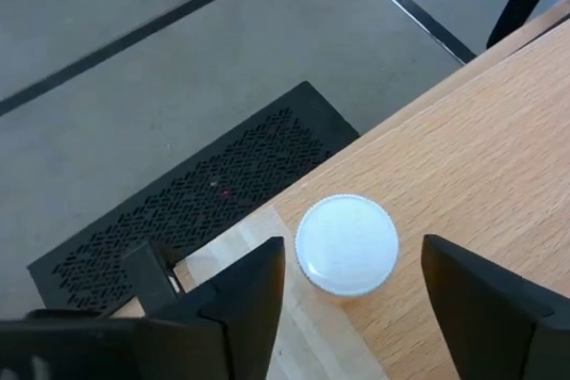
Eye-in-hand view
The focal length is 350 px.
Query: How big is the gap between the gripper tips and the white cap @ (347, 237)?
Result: 2.2 cm.
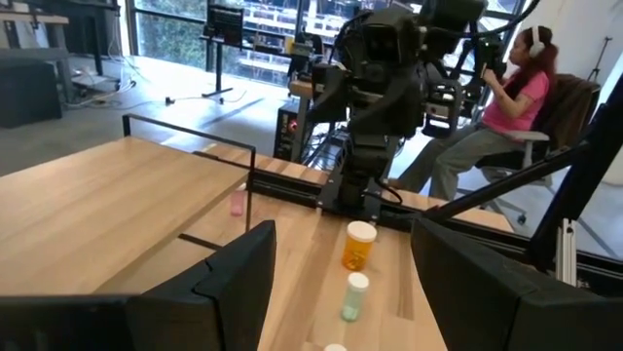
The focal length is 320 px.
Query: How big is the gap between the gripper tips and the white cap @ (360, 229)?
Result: 38.2 cm.
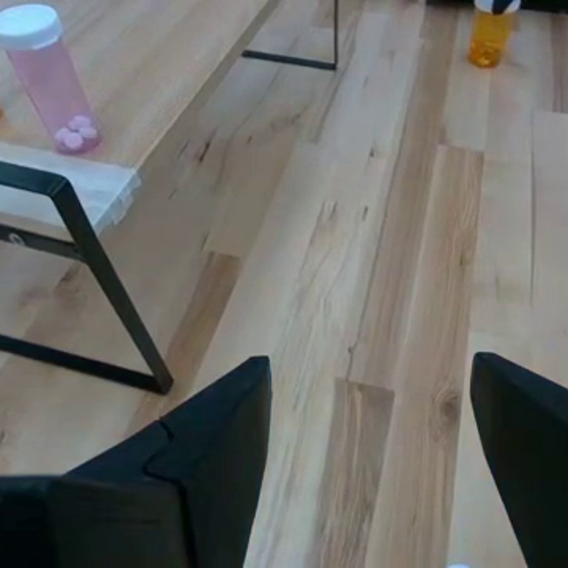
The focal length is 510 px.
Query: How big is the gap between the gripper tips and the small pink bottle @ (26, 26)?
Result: 20.7 cm.
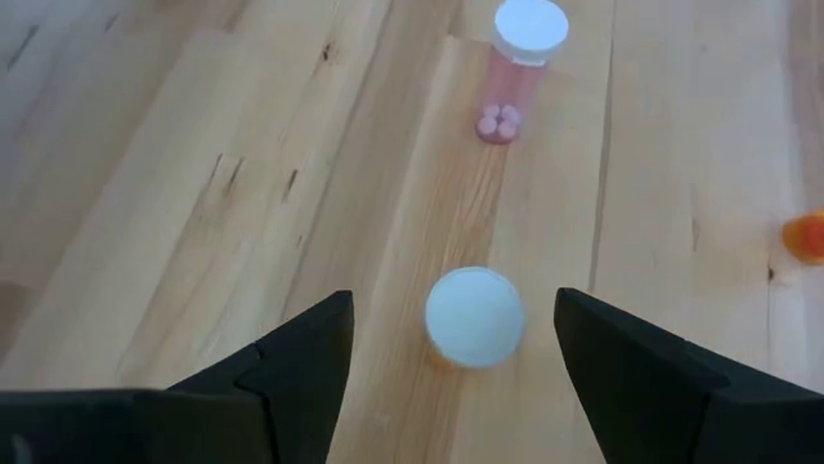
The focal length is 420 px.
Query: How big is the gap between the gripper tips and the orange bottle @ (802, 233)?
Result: 17.3 cm.
